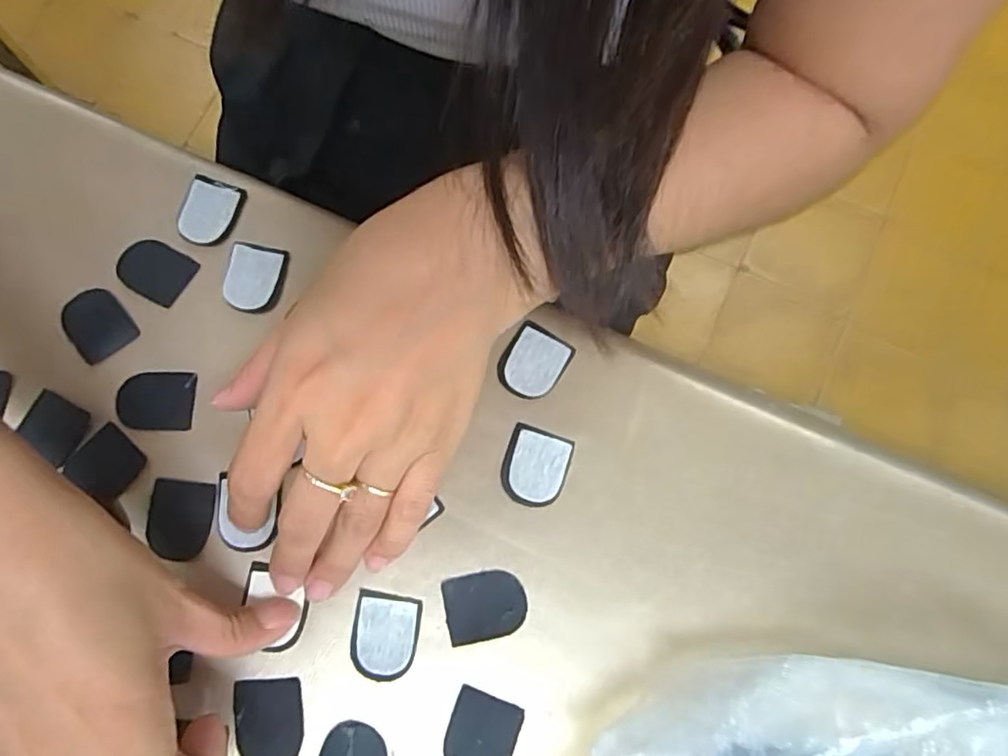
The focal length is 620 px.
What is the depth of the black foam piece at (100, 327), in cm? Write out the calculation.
Edges: (75, 296), (117, 352)
Real size ≈ 3.2 cm
Size in the image = sqrt((117 - 75)^2 + (352 - 296)^2) = 70 px
Depth = focal length * real size / size in the image = 620 * 3.2 / 70 = 28.3 cm
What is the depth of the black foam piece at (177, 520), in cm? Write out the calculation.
Edges: (181, 480), (181, 562)
Real size ≈ 3.5 cm
Size in the image = 562 - 480 = 82 px
Depth = focal length * real size / size in the image = 620 * 3.5 / 82 = 26.5 cm
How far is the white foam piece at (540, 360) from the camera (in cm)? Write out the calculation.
Edges: (552, 334), (514, 395)
Real size ≈ 3.3 cm
Size in the image = sqrt((552 - 514)^2 + (395 - 334)^2) = 72 px
Depth = focal length * real size / size in the image = 620 * 3.3 / 72 = 28.4 cm
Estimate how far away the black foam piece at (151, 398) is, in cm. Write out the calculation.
Edges: (115, 401), (195, 401)
Real size ≈ 3.6 cm
Size in the image = 195 - 115 = 80 px
Depth = focal length * real size / size in the image = 620 * 3.6 / 80 = 27.9 cm
